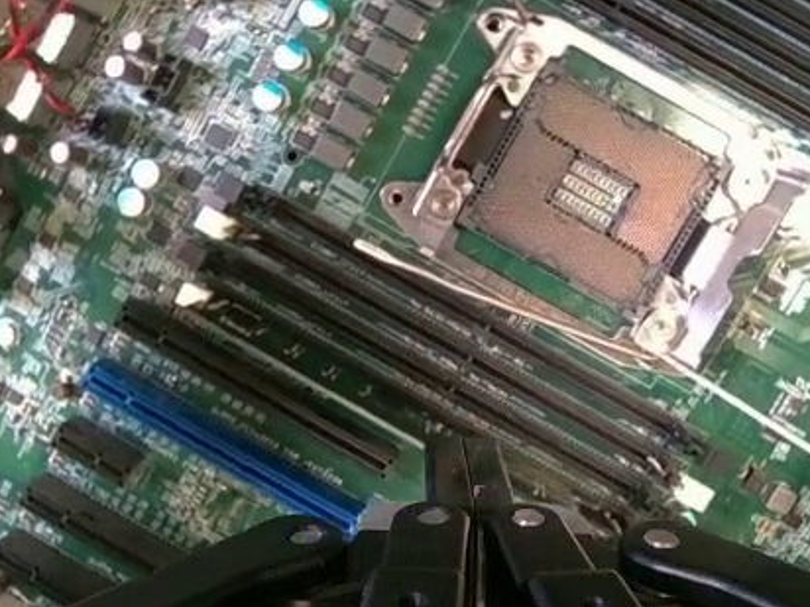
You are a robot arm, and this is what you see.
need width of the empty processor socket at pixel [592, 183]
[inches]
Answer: Probably around 2.3 inches.
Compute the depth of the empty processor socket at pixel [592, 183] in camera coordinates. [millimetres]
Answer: Approximately 219 millimetres.
